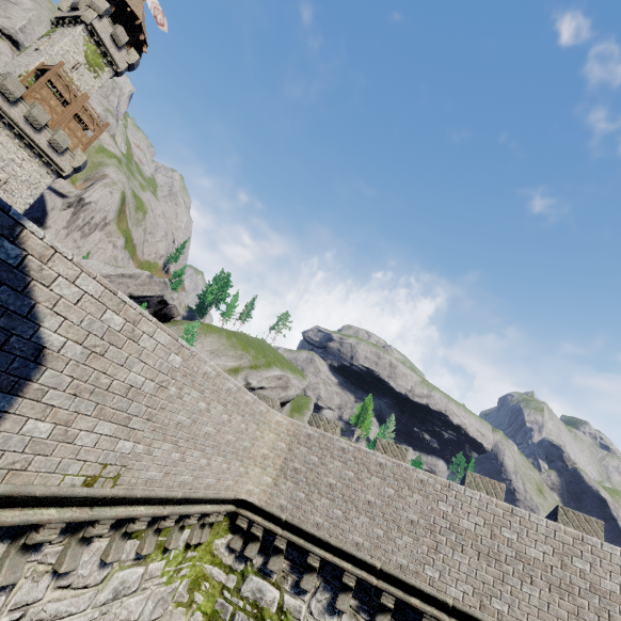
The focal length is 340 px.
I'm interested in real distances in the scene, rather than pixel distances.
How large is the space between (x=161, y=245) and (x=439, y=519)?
267ft

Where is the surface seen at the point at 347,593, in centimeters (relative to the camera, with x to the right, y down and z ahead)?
(95, 728, 869)

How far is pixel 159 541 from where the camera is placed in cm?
764

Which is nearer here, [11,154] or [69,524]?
[69,524]

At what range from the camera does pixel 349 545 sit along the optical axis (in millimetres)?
8874

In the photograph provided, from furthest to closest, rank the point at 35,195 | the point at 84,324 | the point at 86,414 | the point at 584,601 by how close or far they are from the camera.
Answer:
the point at 35,195 > the point at 584,601 > the point at 86,414 > the point at 84,324

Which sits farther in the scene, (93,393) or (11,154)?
(11,154)

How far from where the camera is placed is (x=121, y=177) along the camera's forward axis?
7040 cm

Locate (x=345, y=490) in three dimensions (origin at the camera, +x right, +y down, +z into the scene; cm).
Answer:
(98, 505, 952)

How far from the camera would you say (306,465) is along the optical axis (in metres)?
10.0

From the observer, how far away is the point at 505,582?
7.92m

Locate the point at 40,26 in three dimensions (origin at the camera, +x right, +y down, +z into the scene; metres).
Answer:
(-54.72, -57.48, 70.10)

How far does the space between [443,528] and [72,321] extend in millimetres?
9444

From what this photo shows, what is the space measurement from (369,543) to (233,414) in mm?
4940

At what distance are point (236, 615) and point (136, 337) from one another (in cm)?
873

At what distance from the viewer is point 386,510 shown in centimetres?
908

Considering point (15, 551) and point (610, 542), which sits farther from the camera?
point (610, 542)

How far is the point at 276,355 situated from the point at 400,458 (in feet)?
163

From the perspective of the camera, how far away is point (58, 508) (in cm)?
471

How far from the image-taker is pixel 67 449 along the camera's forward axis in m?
4.46

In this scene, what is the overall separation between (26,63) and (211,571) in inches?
1905

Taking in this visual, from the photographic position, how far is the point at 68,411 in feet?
14.3

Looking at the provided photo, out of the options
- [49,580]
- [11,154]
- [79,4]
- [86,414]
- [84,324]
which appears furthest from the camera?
[79,4]
